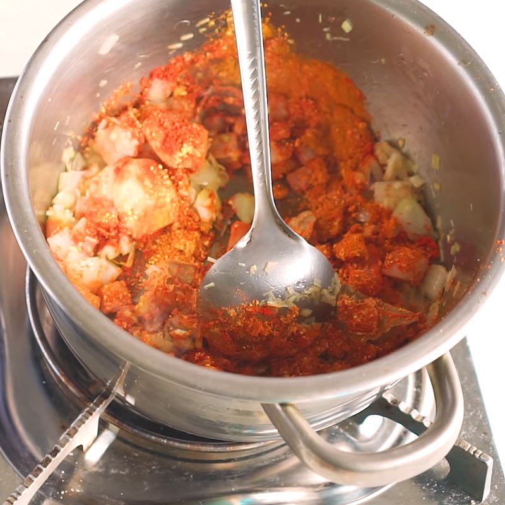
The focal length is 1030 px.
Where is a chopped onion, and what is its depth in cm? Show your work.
Pixel: (413, 218)
Endpoints: (400, 201), (425, 235)
Size in the image = √((425 - 400)² + (235 - 201)²) = 42 px
Real size ≈ 1.9 cm
Depth = focal length · real size / size in the image = 1030 · 1.9 / 42 = 46.6 cm
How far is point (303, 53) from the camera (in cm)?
47.1
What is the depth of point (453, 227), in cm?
44.1
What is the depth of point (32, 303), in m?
0.43
